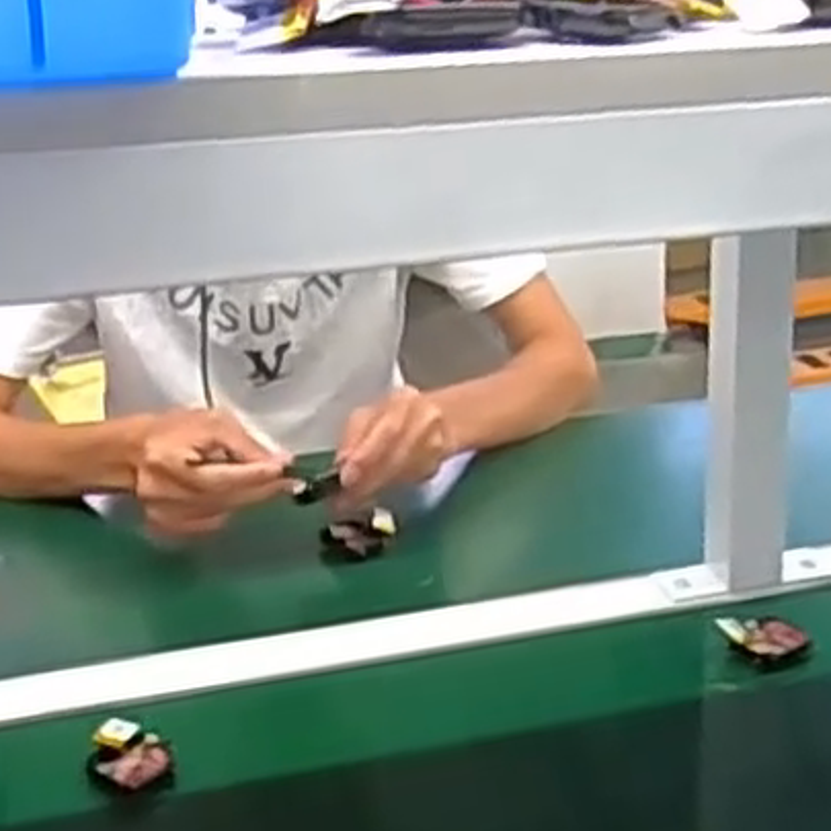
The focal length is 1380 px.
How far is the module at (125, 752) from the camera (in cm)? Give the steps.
Opposite edges: (85, 762), (175, 762)
Actual size: about 5.0 cm
Size in pixels = 175 - 85 = 90 px
Depth = focal length * actual size / size in pixels = 1380 * 5.0 / 90 = 76.7 cm
